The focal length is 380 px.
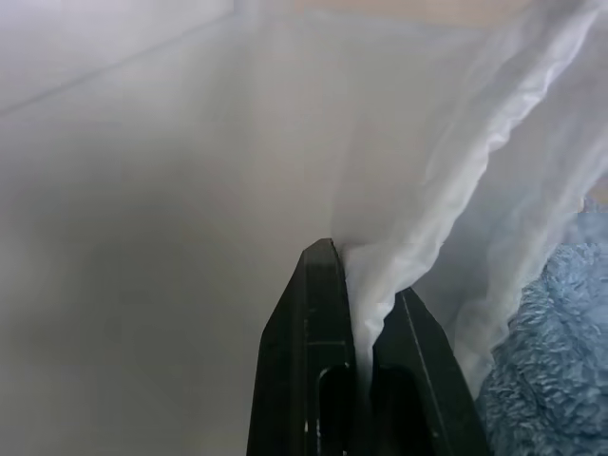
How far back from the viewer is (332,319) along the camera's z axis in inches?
2.51

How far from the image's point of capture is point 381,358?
0.059 meters

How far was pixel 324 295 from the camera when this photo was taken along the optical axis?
67 millimetres

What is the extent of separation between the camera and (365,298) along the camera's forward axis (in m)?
0.068

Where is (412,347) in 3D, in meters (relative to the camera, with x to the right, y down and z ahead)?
(0.018, 0.019, 0.061)

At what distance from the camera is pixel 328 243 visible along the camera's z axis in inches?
3.18

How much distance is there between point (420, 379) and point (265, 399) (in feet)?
0.078

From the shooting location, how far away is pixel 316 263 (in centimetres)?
7.4

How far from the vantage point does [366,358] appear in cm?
6.2

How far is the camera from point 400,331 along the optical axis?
2.51 inches

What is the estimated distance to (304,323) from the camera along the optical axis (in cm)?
6.4

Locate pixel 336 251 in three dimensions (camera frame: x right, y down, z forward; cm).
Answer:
(0.7, 0.5, 8.1)

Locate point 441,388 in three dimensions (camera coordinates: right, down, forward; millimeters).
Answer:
(21, 24, 56)

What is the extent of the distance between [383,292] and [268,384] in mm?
26
